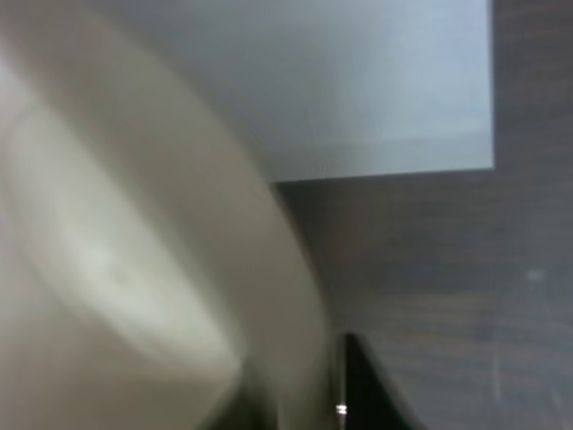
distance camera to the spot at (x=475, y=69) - 7.9 cm
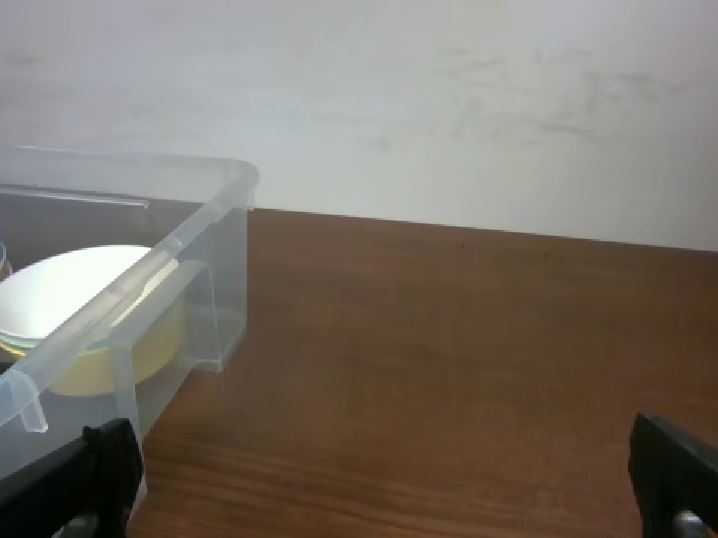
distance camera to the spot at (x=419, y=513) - 26.9 cm
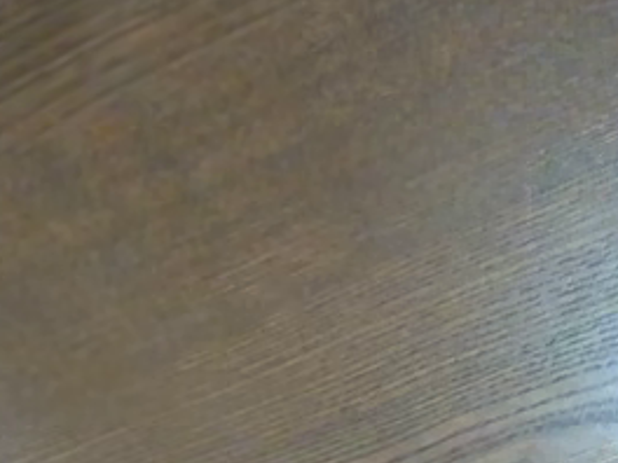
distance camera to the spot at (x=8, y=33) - 22.8 cm
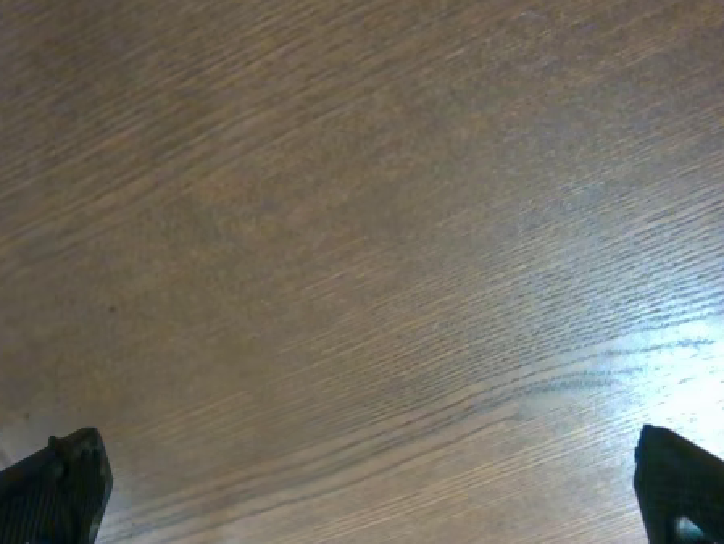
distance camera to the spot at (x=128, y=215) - 23.9 cm
